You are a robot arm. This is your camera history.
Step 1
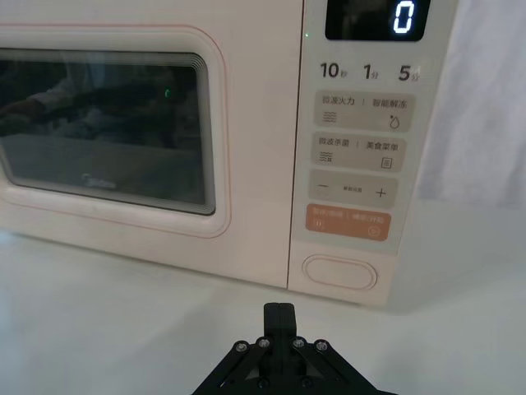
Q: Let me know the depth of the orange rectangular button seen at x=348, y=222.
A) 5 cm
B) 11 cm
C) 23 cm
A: C
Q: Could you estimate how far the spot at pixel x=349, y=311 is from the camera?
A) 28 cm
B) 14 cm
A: A
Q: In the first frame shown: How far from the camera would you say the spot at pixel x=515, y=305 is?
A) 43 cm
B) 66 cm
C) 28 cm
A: C
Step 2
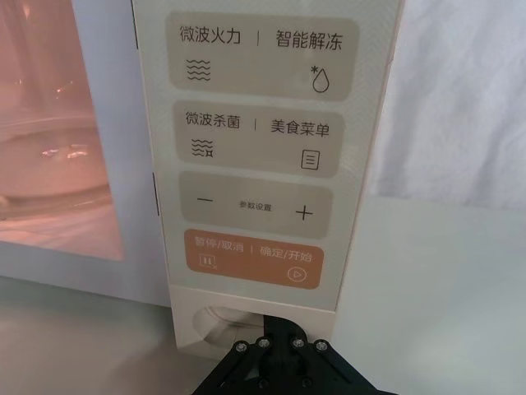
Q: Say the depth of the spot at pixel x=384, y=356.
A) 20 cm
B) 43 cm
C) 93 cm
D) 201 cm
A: A
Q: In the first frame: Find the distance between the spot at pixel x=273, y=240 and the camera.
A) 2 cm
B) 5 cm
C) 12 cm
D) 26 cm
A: D
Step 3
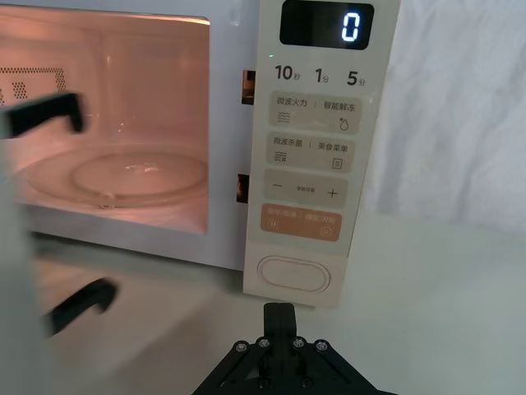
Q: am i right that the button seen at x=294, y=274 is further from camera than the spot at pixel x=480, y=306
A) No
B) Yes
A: A
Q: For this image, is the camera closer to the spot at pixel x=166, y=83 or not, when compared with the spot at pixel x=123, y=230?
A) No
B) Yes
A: A
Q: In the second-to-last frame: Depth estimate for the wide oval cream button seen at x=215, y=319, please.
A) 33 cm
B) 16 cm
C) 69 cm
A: B
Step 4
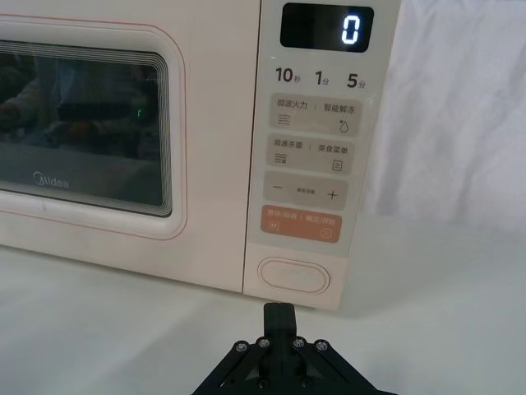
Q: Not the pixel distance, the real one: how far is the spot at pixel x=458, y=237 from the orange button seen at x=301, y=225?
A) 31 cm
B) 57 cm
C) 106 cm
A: A
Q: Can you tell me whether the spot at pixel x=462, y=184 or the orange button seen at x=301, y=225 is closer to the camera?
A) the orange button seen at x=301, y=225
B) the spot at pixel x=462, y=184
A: A
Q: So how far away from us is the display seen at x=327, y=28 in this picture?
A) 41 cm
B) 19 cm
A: B
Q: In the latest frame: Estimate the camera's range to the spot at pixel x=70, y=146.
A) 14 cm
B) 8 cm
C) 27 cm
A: C
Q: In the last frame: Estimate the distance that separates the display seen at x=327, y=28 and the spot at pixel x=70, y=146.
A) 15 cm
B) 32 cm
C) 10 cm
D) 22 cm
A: D
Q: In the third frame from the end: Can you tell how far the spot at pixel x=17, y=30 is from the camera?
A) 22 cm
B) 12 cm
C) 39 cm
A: C
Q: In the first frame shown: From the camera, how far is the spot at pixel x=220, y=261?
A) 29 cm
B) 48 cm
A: A
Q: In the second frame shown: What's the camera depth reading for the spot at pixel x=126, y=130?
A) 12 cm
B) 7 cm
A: A
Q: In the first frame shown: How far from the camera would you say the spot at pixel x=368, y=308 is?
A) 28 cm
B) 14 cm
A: A
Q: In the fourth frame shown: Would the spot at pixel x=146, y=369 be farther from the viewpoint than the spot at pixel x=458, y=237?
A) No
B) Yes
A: A
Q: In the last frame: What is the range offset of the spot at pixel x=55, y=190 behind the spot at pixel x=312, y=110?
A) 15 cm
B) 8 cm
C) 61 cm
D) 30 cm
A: B
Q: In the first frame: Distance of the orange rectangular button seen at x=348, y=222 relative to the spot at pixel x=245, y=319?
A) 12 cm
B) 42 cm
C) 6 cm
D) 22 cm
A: A
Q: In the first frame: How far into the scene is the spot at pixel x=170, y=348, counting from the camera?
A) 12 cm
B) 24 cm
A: B
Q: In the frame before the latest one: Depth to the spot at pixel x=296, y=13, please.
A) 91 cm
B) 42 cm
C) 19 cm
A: C
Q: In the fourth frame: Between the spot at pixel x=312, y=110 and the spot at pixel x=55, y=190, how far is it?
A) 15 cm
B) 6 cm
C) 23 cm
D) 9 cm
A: C
